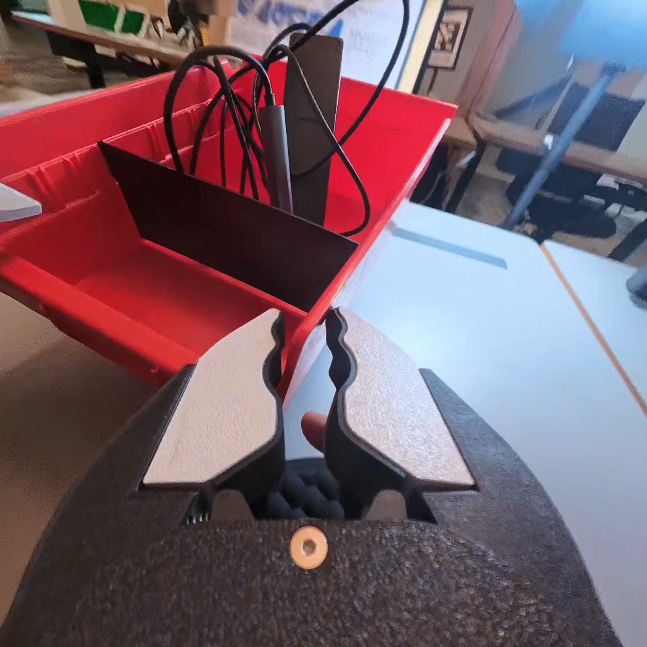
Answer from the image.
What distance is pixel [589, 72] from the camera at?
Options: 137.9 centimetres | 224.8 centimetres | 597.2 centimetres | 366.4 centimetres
224.8 centimetres
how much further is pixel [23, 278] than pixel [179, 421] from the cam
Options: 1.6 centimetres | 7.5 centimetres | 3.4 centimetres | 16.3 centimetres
7.5 centimetres
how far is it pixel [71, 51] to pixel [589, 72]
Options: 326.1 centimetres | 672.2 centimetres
326.1 centimetres
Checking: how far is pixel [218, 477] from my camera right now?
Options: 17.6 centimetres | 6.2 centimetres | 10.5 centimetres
6.2 centimetres
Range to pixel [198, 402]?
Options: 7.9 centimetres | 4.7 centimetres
7.9 centimetres
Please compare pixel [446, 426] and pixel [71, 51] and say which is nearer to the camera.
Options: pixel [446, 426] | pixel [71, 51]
pixel [446, 426]
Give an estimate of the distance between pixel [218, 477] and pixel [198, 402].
2.3 centimetres.
